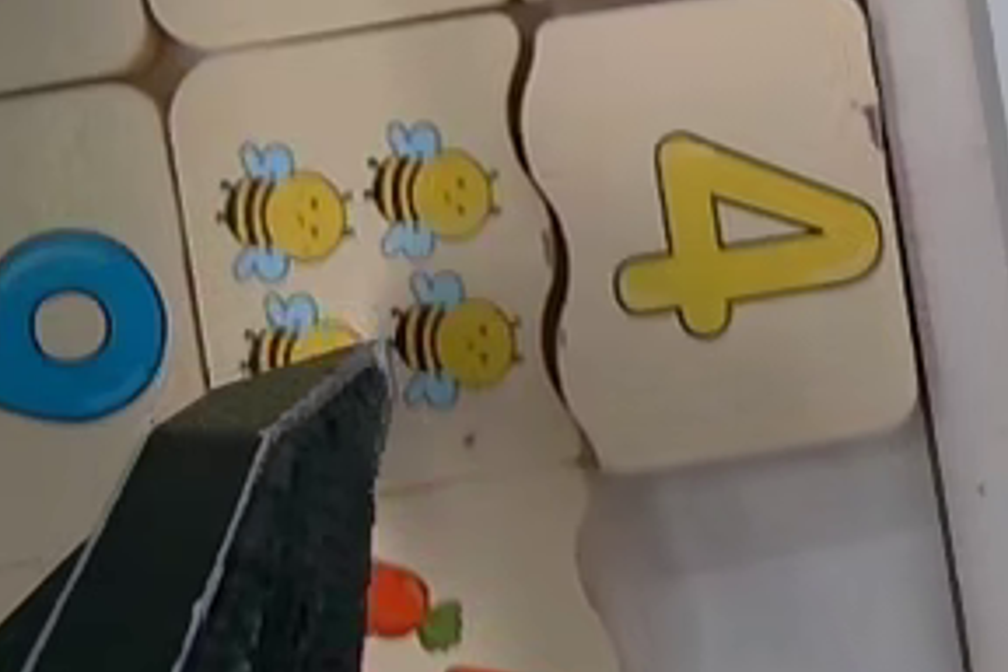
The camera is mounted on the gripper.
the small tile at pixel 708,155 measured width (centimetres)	2.6
